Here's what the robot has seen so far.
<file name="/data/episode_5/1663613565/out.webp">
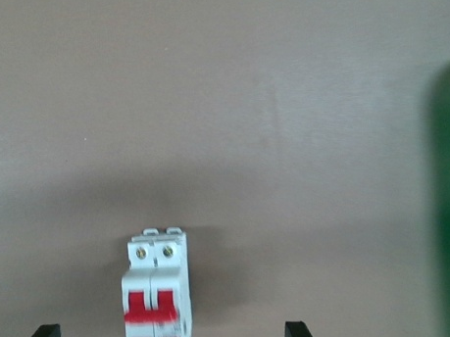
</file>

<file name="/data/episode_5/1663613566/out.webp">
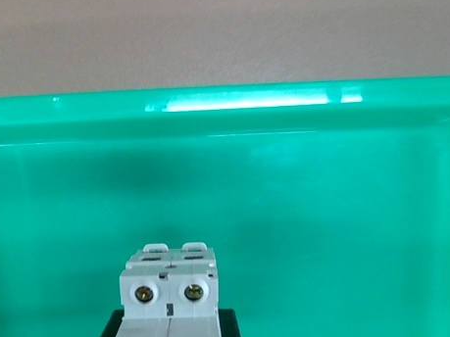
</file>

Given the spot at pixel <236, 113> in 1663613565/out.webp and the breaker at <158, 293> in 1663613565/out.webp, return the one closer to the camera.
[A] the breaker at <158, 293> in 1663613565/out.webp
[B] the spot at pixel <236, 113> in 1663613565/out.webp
[A]
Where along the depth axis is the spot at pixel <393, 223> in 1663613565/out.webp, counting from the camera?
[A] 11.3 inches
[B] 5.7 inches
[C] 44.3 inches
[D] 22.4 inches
[A]
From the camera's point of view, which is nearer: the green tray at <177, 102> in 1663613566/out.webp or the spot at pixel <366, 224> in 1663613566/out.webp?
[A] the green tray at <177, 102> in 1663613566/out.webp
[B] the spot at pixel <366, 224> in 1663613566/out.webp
[A]
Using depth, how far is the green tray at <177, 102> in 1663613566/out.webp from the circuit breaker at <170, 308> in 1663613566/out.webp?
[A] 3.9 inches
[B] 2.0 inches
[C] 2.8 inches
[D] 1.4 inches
[A]
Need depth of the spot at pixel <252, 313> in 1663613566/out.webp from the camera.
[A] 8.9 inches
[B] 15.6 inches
[A]
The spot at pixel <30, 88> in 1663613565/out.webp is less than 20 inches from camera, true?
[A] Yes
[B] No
[A]
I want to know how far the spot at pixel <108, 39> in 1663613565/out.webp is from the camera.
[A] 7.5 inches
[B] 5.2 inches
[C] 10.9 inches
[C]
